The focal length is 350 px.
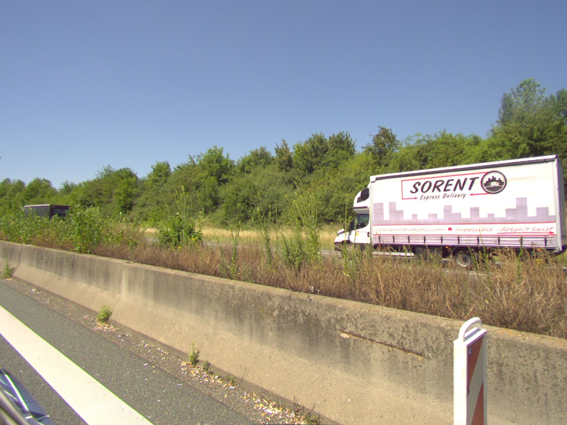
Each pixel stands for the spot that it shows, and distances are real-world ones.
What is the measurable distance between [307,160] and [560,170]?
26546 millimetres

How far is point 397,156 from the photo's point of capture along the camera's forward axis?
27381 millimetres

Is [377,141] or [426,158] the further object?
[377,141]

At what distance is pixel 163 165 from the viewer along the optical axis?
214ft

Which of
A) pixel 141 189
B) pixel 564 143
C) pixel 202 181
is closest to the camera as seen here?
pixel 564 143

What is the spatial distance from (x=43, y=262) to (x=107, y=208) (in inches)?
2354

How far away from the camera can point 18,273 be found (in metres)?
8.74

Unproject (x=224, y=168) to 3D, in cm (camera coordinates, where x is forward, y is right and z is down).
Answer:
(4866, -800, -582)

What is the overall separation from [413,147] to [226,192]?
23718 millimetres

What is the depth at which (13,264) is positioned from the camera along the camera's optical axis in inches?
371

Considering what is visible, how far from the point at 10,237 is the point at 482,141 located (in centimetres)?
2922

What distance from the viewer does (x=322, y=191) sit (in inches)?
1179

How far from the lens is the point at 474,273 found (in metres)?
11.7

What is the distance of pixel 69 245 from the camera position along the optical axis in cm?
711

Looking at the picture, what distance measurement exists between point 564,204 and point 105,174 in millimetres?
74752

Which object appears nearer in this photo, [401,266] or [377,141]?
[401,266]

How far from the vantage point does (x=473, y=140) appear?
89.8 feet

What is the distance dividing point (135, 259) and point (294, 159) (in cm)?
3342

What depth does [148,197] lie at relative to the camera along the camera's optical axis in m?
55.2

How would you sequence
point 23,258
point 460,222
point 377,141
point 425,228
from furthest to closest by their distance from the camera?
point 377,141 > point 425,228 > point 460,222 > point 23,258

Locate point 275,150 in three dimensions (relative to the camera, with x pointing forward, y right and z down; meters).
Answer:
(40.14, -0.88, -6.85)

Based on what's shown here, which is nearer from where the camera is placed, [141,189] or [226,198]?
[226,198]

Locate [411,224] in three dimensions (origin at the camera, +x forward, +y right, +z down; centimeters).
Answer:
(1423, 521, 47)
